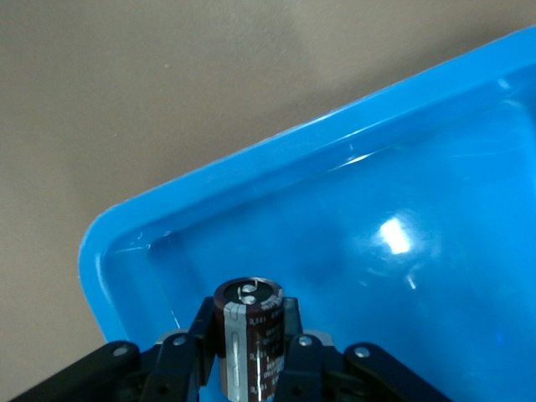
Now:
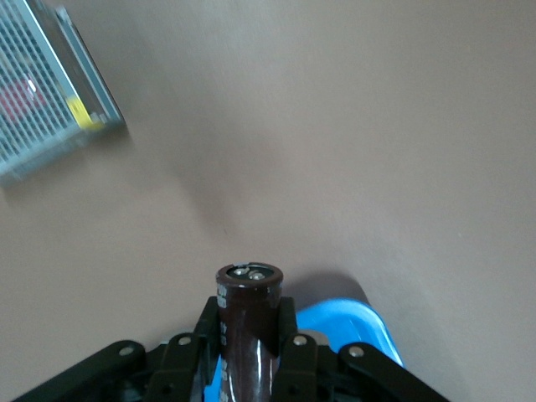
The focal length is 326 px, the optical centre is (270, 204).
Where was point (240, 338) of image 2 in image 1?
moved
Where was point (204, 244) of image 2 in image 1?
out of view
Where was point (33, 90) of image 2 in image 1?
out of view
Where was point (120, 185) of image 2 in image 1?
out of view
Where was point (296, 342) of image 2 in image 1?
on the gripper
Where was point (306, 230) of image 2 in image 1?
out of view
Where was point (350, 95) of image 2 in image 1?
out of view
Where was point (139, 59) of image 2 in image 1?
out of view
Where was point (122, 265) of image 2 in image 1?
[126, 19]
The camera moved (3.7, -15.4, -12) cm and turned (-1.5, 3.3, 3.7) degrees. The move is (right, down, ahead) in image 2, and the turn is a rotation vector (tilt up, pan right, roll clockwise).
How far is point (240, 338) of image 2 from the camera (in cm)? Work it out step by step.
Same point in image 1: it moved, so can't triangulate
Depth ≈ 13.6 cm
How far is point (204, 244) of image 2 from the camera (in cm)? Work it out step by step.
Same point in image 1: out of view, so can't triangulate
Depth ≈ 28.1 cm
